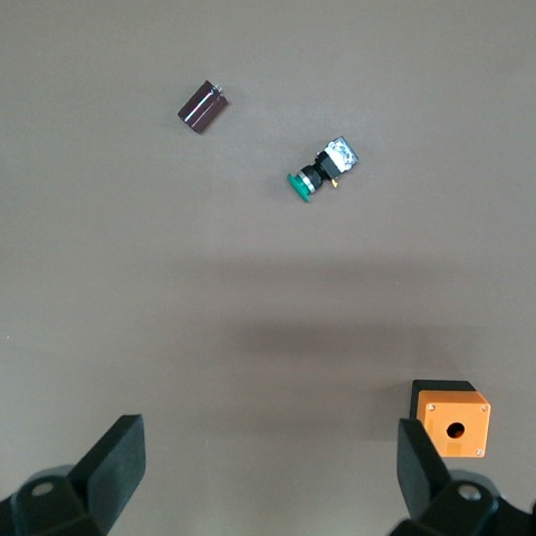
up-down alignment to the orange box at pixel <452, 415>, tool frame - 15.4 cm down
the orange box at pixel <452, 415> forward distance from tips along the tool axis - 33.0 cm
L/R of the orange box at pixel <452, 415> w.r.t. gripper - right
